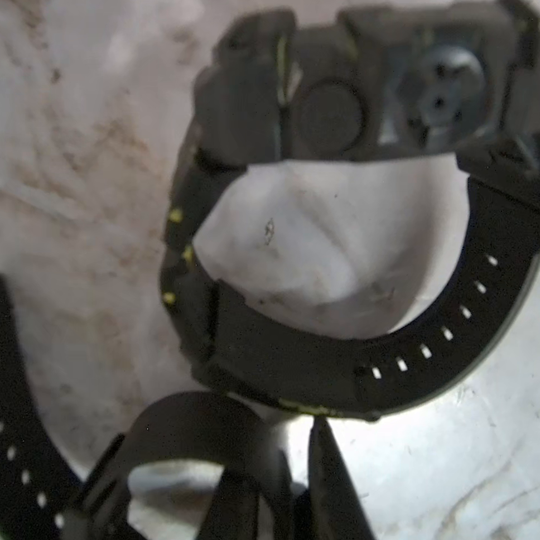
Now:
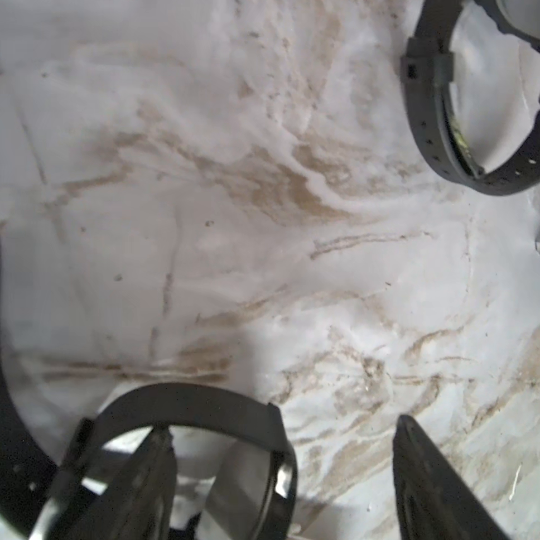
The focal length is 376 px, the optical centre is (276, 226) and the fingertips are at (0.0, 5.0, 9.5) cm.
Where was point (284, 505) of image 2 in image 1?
out of view
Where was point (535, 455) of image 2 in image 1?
out of view
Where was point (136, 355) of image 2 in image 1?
out of view
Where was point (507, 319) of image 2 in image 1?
out of view
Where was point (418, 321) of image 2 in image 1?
[434, 498]
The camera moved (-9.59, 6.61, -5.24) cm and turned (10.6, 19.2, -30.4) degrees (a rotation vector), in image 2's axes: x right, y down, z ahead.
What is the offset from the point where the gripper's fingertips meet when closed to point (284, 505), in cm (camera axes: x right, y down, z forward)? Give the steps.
Match in image 1: out of view, so can't triangulate
Depth by eye ≈ 10.9 cm
Right of the camera ≈ 0.3 cm
Down from the camera ≈ 7.5 cm
Offset = (right, down, depth) − fingertips = (0.3, 7.5, 10.9) − (0.0, 5.0, 9.5) = (0.3, 2.5, 1.4) cm
Would closing now pinch that exact spot? no
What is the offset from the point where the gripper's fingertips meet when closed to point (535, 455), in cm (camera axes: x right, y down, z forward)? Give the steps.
Match in image 1: out of view, so can't triangulate
Depth by eye ≈ 19.8 cm
Right of the camera ≈ 13.7 cm
Down from the camera ≈ 11.3 cm
Offset = (right, down, depth) − fingertips = (13.7, 11.3, 19.8) − (0.0, 5.0, 9.5) = (13.7, 6.3, 10.3) cm
Would closing now pinch that exact spot? no
